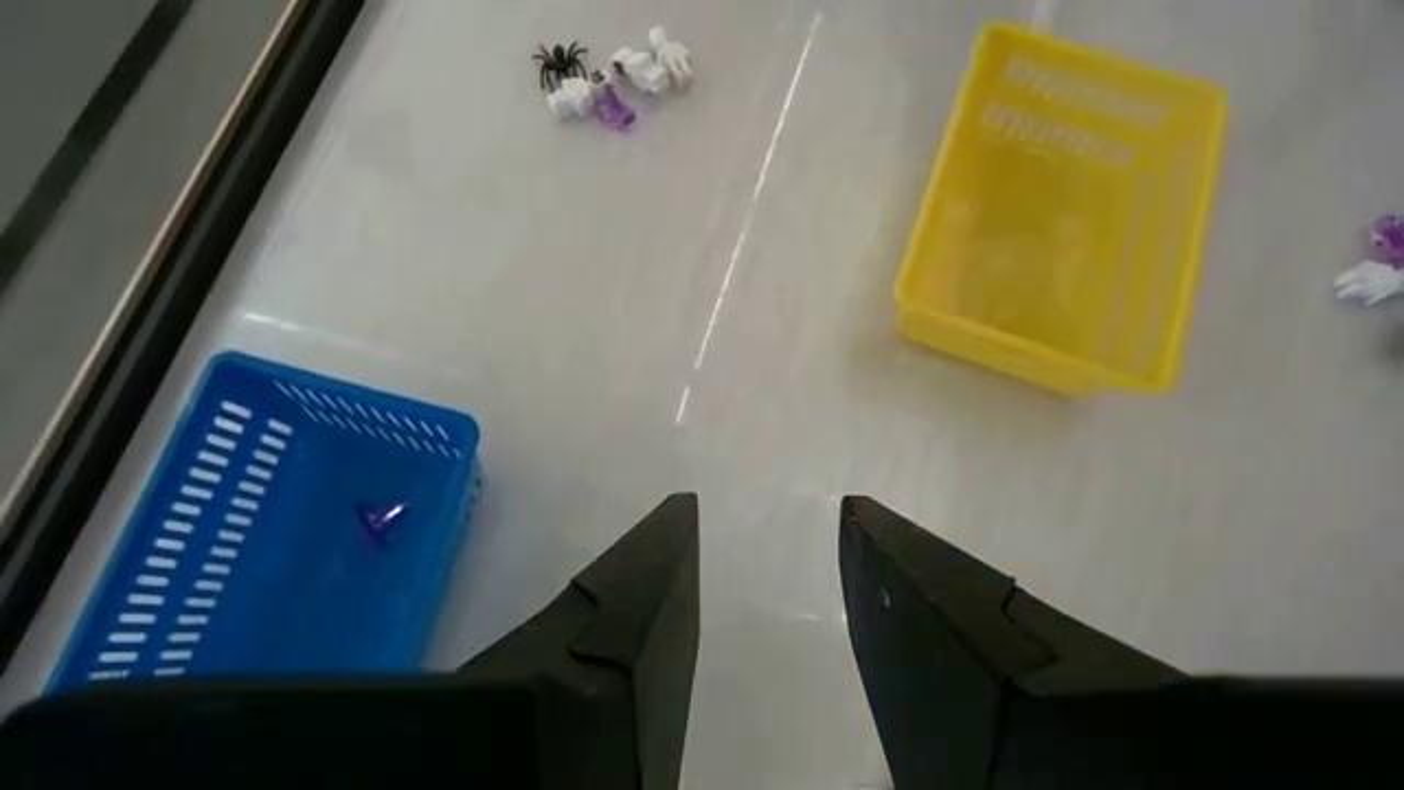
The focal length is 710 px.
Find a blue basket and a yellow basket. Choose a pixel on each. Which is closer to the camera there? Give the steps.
Blue basket: at (266, 580), depth: about 30.4 cm
Yellow basket: at (1049, 266), depth: about 34.5 cm
Comparison: 30.4 < 34.5
Answer: blue basket
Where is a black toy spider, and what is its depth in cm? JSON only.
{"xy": [562, 58], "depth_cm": 37.9}
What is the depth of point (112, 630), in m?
0.26
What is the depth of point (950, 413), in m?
0.33
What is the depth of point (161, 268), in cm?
33.5
